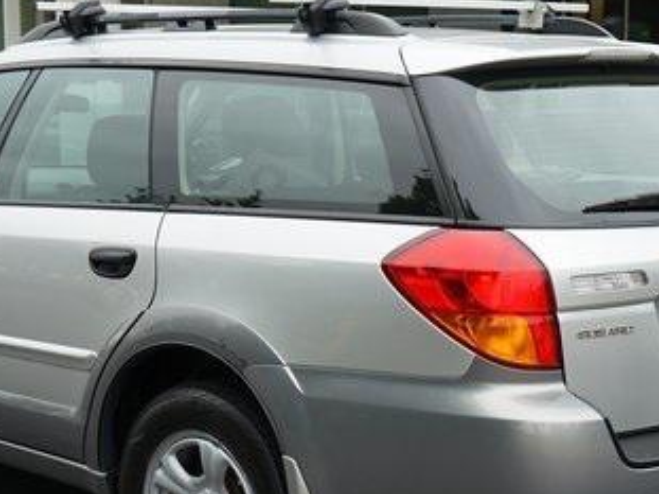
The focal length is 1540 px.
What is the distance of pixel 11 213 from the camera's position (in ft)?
15.8

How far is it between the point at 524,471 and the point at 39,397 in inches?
67.4

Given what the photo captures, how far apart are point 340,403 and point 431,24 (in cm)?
157

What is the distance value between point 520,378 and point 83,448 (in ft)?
4.96

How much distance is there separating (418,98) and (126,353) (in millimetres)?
1104

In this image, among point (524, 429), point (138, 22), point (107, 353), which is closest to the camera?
point (524, 429)

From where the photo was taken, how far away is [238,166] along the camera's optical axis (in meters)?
4.36

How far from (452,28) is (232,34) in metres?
0.71

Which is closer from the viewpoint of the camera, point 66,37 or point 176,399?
point 176,399

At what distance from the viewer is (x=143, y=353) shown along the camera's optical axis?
430 cm

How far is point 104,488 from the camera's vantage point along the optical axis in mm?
4574

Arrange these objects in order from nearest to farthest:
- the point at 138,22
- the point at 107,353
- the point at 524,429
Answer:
the point at 524,429
the point at 107,353
the point at 138,22

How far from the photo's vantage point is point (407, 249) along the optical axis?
150 inches

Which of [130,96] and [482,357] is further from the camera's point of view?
[130,96]

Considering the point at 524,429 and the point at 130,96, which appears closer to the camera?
the point at 524,429

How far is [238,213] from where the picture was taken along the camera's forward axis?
425 cm

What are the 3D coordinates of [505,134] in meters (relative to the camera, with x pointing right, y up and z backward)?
(0.45, 0.29, -4.01)

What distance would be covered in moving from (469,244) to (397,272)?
0.19 m

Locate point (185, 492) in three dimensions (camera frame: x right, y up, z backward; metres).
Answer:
(-0.40, -0.69, -4.28)

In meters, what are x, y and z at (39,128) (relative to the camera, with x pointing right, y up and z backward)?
(-0.93, 0.38, -4.95)

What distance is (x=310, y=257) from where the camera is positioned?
3.97m

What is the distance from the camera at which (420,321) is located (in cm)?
375

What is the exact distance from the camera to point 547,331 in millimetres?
3680
